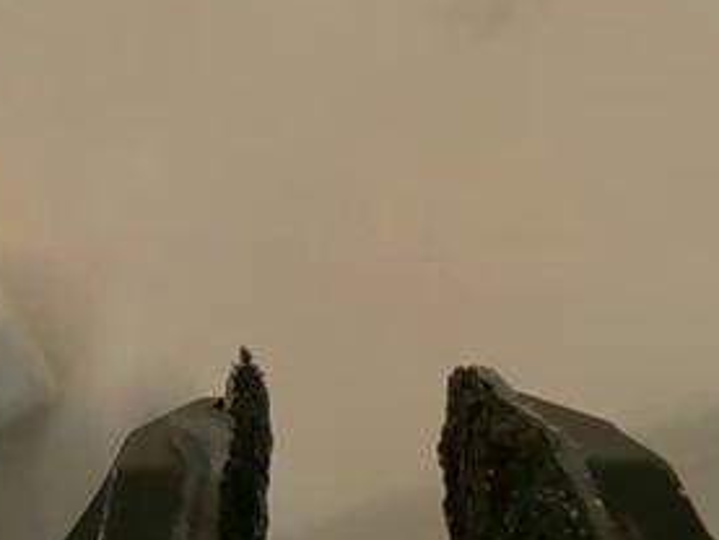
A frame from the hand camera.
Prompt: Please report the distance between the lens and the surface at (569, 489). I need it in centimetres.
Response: 7.6 centimetres

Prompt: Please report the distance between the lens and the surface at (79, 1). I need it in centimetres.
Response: 23.6 centimetres

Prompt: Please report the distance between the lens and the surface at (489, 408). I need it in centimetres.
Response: 9.7 centimetres

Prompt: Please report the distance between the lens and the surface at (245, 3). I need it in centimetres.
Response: 24.4 centimetres

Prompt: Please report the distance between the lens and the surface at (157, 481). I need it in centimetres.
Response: 7.6 centimetres

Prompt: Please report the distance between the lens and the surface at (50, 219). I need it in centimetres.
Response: 22.3 centimetres

